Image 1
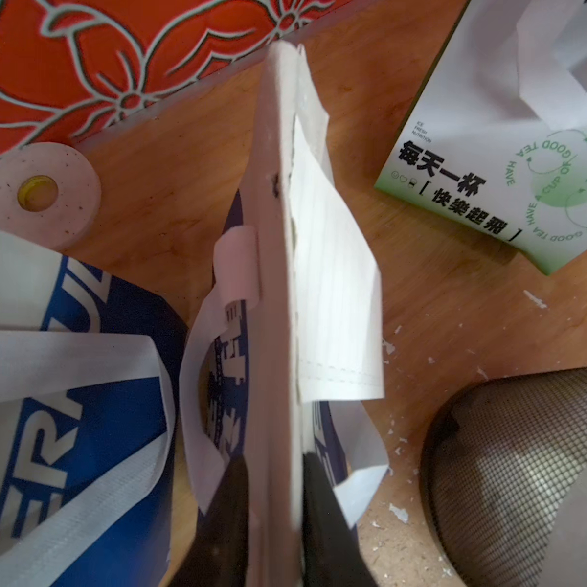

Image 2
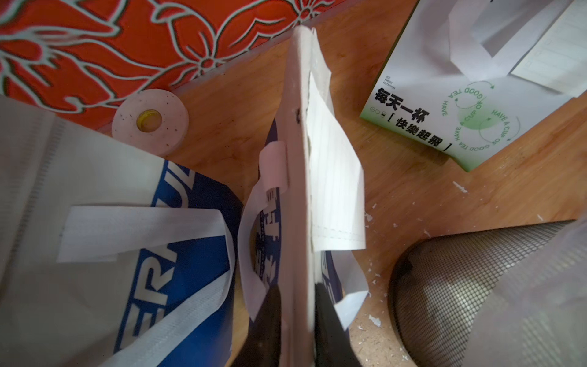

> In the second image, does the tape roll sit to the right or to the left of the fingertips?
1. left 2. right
1
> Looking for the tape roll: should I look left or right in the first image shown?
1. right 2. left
2
